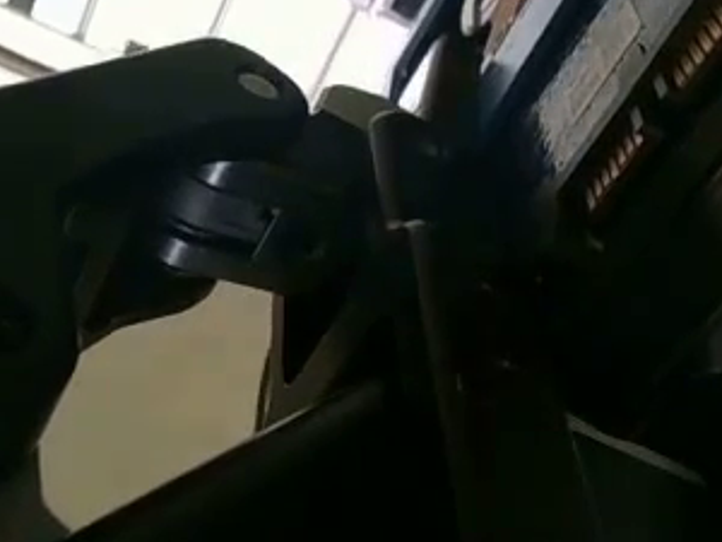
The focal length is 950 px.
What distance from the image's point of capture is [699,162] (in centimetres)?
9.0

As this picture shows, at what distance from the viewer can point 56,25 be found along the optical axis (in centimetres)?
33.5

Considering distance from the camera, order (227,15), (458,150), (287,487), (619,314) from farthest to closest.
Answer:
(227,15) → (458,150) → (619,314) → (287,487)

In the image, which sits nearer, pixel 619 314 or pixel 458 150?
pixel 619 314

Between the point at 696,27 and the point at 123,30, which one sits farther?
the point at 123,30

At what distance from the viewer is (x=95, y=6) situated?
329 millimetres

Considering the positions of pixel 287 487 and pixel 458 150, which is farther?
pixel 458 150

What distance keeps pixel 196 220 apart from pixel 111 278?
1.0 centimetres

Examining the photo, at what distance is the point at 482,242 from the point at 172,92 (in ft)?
0.116

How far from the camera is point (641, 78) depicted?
0.092 meters

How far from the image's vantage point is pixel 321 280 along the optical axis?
110 mm

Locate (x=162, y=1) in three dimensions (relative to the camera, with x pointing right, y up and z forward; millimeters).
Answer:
(-66, 91, 326)

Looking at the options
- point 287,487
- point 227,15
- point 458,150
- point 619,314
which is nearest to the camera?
point 287,487

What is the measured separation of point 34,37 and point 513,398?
303 mm

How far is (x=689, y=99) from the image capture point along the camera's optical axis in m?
0.089

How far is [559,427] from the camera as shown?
79 millimetres

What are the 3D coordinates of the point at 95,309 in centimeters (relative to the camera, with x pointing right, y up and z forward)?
(-2.5, -0.3, 9.7)

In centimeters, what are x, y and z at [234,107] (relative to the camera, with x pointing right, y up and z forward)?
(-1.3, 1.7, 10.1)

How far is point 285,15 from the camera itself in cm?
32.3

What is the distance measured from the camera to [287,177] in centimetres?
10.3

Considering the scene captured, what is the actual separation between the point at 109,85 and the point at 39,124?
1.0 cm

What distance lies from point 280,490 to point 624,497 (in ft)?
0.102

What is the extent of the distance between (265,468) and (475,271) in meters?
0.030
